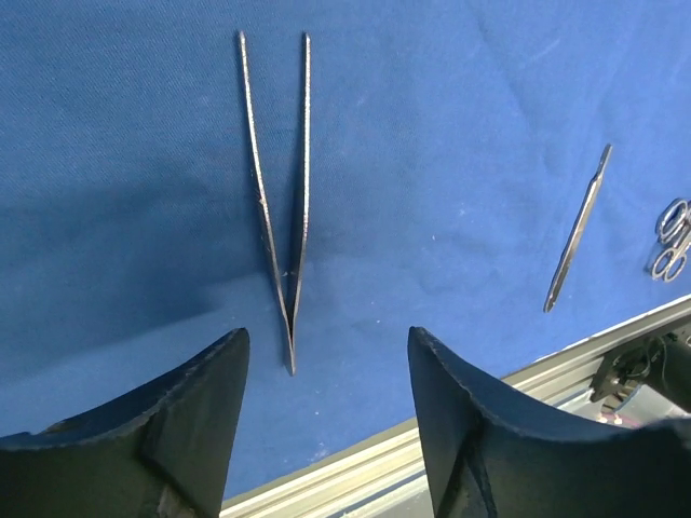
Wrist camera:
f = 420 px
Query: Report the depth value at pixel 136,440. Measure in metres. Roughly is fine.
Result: 0.07 m.
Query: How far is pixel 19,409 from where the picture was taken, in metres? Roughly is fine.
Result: 0.14 m.
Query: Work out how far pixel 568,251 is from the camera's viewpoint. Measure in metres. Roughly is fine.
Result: 0.27 m.
